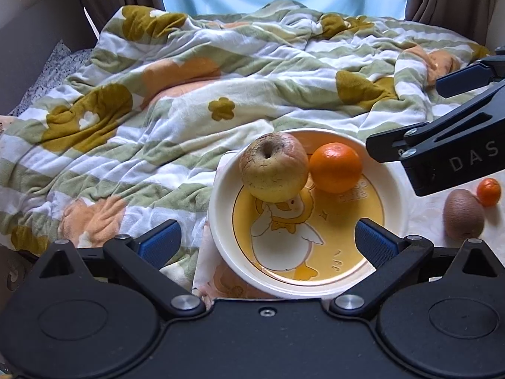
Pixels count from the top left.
The apple seen at [274, 164] measures 6.7 centimetres across.
Along the camera's viewing axis, the plate seen at [295, 249] is 25.8 centimetres out.
The direct distance between the plate seen at [295, 249] and the kiwi seen at [463, 211] works out to 17.8 centimetres.
